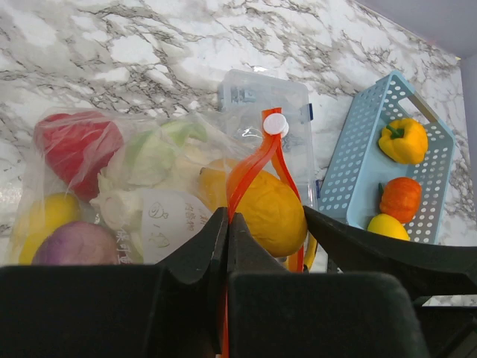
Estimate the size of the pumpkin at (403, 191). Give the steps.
Physical size: about 7.3 cm
Opposite edges: (392, 215), (410, 179)
Size in the image = sqrt((410 - 392)^2 + (215 - 179)^2) = 40 px
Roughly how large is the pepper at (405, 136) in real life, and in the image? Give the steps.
Physical size: about 8.2 cm
Opposite edges: (397, 162), (411, 118)
Size in the image = sqrt((411 - 397)^2 + (162 - 118)^2) = 46 px
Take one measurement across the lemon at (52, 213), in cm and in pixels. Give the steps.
Physical size: about 6.8 cm
Opposite edges: (19, 245), (72, 196)
Size in the image = sqrt((72 - 19)^2 + (245 - 196)^2) = 72 px
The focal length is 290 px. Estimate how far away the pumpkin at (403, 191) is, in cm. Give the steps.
Depth = focal length * physical size / size in the image = 290 * 7.3 / 40 = 52.9 cm
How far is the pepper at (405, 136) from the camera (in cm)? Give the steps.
Depth = focal length * physical size / size in the image = 290 * 8.2 / 46 = 51.7 cm
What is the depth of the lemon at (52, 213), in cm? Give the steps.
Depth = focal length * physical size / size in the image = 290 * 6.8 / 72 = 27.4 cm
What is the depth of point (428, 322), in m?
0.122
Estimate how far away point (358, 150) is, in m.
0.451
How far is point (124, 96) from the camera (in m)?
0.352
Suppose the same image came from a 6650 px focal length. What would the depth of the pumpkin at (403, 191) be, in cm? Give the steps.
Depth = focal length * physical size / size in the image = 6650 * 7.3 / 40 = 1213.6 cm
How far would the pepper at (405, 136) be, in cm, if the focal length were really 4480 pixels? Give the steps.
Depth = focal length * physical size / size in the image = 4480 * 8.2 / 46 = 798.6 cm
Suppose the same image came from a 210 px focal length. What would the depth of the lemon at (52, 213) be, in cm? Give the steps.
Depth = focal length * physical size / size in the image = 210 * 6.8 / 72 = 19.8 cm
